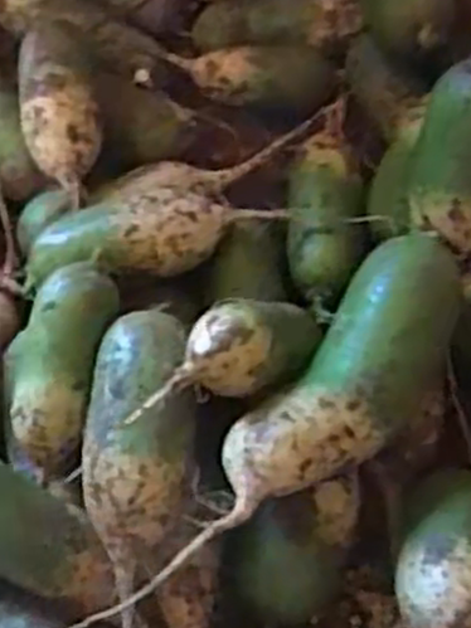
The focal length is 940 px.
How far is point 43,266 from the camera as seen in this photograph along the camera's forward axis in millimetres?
641

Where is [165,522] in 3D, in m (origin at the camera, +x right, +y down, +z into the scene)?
(-0.041, 0.124, 0.552)

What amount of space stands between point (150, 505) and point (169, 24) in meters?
0.438

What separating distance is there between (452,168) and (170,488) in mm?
260

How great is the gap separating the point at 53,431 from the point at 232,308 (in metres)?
0.139

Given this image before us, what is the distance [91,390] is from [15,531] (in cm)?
9.6

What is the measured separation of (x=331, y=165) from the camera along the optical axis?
699 mm

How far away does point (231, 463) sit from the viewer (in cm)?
54.0

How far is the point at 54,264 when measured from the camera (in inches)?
24.84

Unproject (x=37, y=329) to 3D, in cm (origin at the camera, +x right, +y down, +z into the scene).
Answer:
(-12.4, 1.0, 59.3)

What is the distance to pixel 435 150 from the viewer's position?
598 millimetres

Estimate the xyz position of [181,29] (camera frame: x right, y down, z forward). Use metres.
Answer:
(-0.045, -0.236, 0.802)

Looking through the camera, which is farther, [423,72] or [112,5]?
[112,5]

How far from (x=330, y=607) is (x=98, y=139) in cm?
37.0

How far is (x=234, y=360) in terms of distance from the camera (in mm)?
537

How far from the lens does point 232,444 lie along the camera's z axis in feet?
1.785

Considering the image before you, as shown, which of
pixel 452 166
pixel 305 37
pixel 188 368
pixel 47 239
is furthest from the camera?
pixel 305 37

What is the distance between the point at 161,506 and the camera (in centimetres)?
54.8

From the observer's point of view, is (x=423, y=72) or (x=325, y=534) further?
(x=423, y=72)

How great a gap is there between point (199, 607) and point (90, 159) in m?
0.327

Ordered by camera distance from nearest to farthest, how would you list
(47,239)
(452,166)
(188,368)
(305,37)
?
(188,368), (452,166), (47,239), (305,37)

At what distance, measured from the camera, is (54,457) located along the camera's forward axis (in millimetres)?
595
